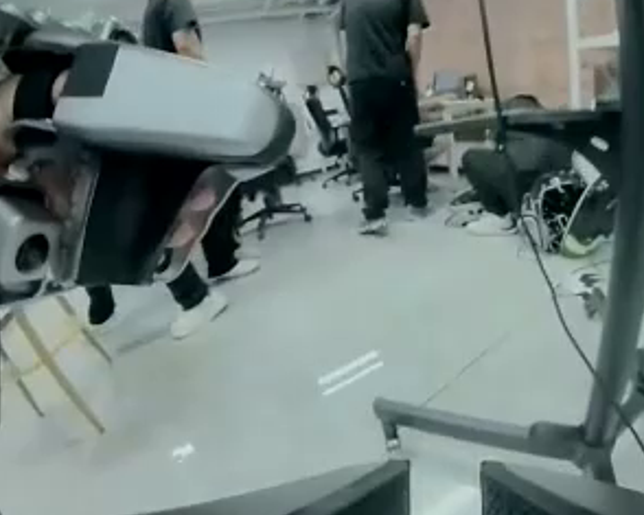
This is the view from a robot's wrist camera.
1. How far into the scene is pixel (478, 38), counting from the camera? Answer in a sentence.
In camera coordinates, pixel (478, 38) has a depth of 251.8 centimetres.
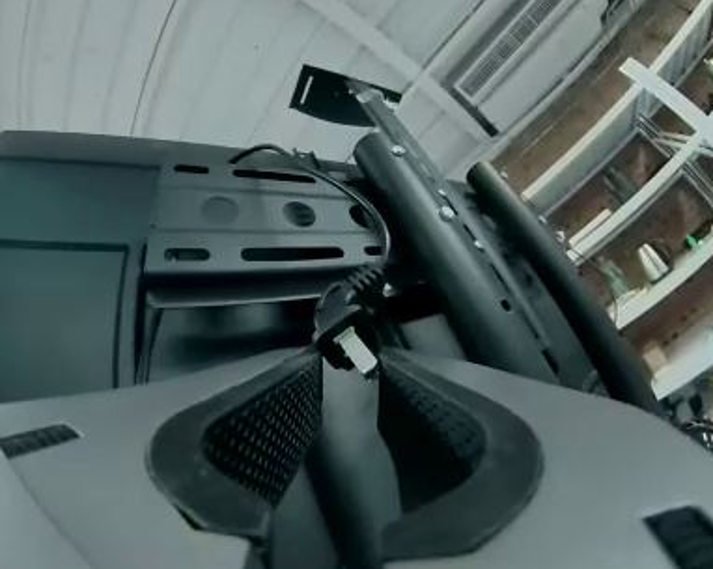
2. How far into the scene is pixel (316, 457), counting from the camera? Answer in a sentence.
In camera coordinates, pixel (316, 457) has a depth of 20.3 centimetres.
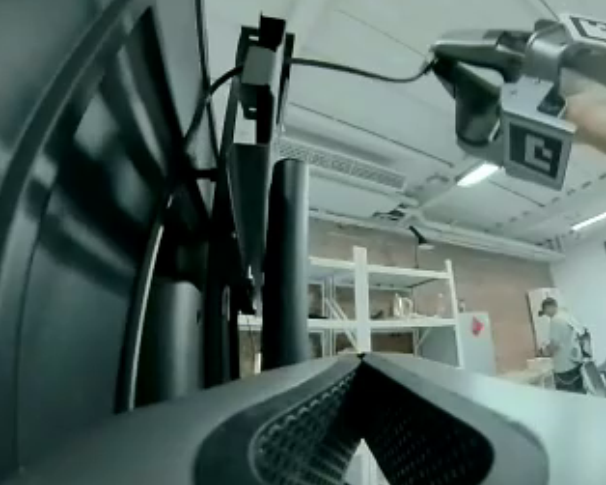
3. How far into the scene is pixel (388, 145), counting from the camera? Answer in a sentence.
In camera coordinates, pixel (388, 145) has a depth of 231.6 centimetres.
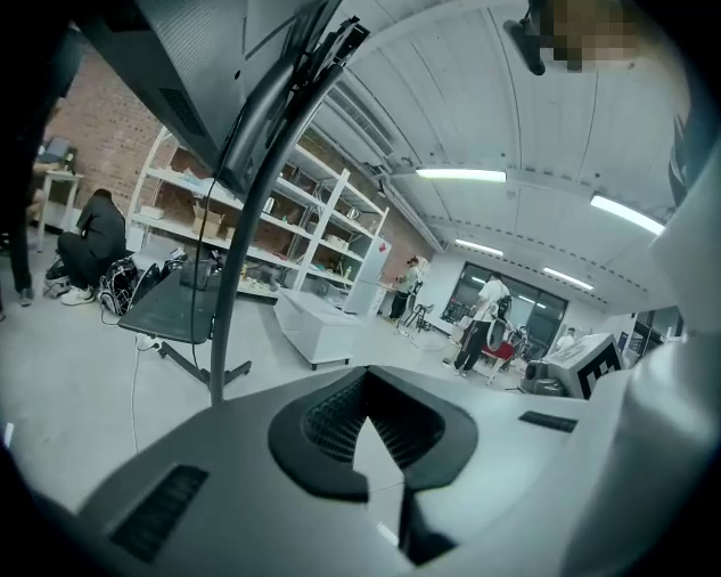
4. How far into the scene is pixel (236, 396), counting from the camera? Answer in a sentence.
In camera coordinates, pixel (236, 396) has a depth of 75.6 centimetres.
